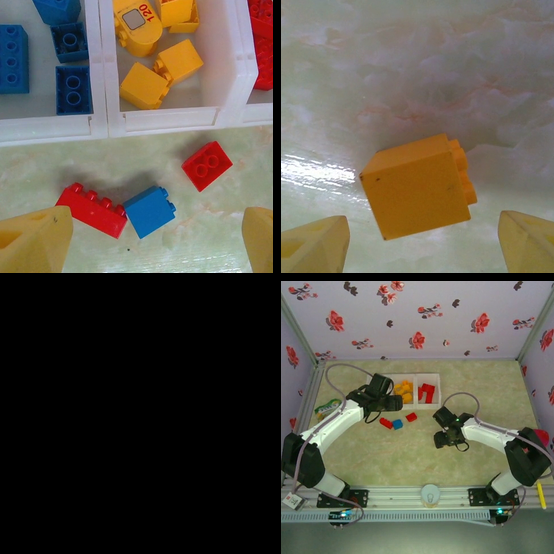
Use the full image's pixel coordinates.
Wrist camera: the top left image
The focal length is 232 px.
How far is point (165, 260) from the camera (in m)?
0.243
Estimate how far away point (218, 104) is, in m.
0.231
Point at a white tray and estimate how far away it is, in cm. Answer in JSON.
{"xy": [166, 119], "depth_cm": 22.0}
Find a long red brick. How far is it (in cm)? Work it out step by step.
Location: (91, 210)
Opposite edges: (62, 193), (124, 225)
Size in pixels = √((124 − 62)² + (225 − 193)²) = 70 px
Actual size ≈ 6.3 cm
Distance from the camera = focal length × actual size / size in pixels = 232 × 6.3 / 70 = 20.9 cm
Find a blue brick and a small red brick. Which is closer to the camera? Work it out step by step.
Blue brick: at (150, 211), depth ≈ 21.6 cm
Small red brick: at (206, 165), depth ≈ 24.4 cm
Comparison: 21.6 < 24.4
Closer to the camera: blue brick
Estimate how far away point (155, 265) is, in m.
0.240
